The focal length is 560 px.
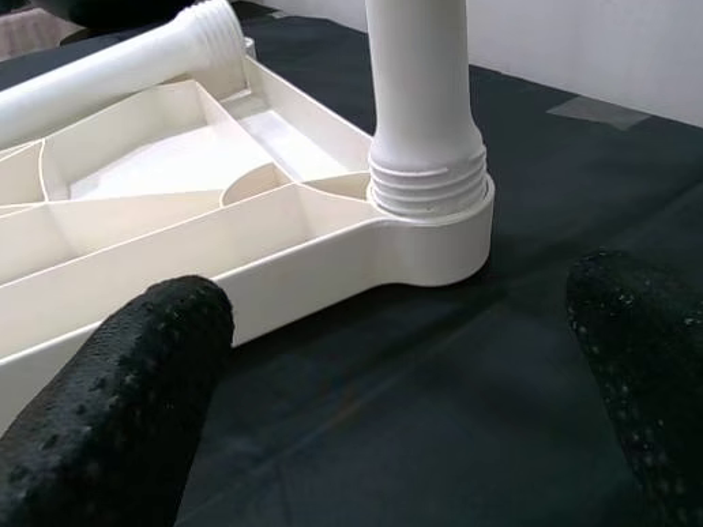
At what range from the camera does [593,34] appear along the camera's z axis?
1.370 ft

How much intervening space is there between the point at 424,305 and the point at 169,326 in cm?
16.9

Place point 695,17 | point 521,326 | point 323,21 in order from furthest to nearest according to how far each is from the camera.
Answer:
point 323,21, point 695,17, point 521,326

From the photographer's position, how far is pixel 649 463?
0.253ft

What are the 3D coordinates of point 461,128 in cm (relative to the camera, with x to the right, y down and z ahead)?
(4.3, -5.4, 21.9)

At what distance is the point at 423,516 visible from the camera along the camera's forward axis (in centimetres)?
16.3

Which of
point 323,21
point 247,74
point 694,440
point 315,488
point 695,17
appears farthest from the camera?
point 323,21

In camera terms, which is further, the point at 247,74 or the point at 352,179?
the point at 247,74

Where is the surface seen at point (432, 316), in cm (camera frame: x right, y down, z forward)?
(3.3, 2.1, 23.1)

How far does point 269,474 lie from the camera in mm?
181

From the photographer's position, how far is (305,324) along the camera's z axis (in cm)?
23.8

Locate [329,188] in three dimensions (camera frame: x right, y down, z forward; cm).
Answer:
(-1.2, -3.6, 26.5)

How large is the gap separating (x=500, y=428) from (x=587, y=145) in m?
0.234

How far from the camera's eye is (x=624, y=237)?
262 millimetres

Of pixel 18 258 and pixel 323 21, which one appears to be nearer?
pixel 18 258

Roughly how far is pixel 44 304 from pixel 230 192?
3.70 inches

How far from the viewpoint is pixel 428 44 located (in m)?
0.199

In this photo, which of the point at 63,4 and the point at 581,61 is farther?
the point at 63,4

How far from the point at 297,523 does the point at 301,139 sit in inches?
10.51

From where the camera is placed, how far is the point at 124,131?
0.397 meters

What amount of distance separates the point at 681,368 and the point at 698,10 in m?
0.383

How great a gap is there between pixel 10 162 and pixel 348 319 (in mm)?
246

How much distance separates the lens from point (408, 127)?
217 mm
